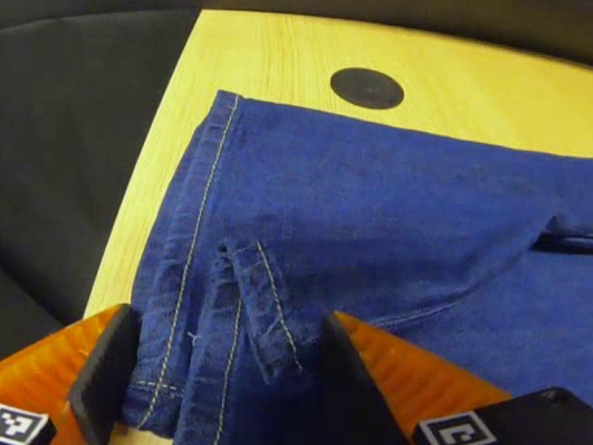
- whats closer to the camera the spot at pixel (177, 335) or the spot at pixel (518, 304)
Format: JSON
- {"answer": "spot at pixel (177, 335)"}
- What is the distance between the spot at pixel (341, 228) and the spot at pixel (299, 251), measured point to point? (in mm) Format: JSON
- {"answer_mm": 20}
- Is the spot at pixel (301, 227) at less than 400 mm from the camera? Format: JSON
- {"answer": true}
- How much distance lies between the spot at pixel (548, 238) and the spot at pixel (518, 304), point to point? (in mm) Format: JSON
- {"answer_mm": 42}
- distance from camera to the spot at pixel (299, 251)? (in mm) Format: JSON
- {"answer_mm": 146}
- Guess how far the spot at pixel (548, 238) is from the lens. (in mm) Format: JSON
- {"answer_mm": 166}
- dist the spot at pixel (388, 286) to the spot at pixel (177, 335)? (in mm) Format: JSON
- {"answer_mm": 73}
